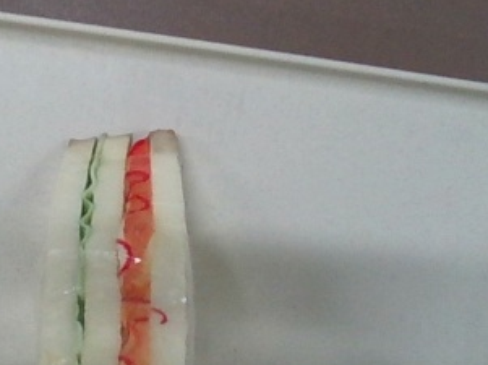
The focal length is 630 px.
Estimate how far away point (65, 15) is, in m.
0.260
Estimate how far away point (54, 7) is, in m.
0.259
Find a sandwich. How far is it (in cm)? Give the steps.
Pixel: (112, 344)
Endpoints: (38, 343), (190, 343)
Span in the image = 190 − 38 = 152 px
Real span ≈ 5.1 cm
Depth = focal length × real span ÷ span in the image = 630 × 5.1 ÷ 152 = 21.1 cm
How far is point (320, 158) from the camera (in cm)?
26.8
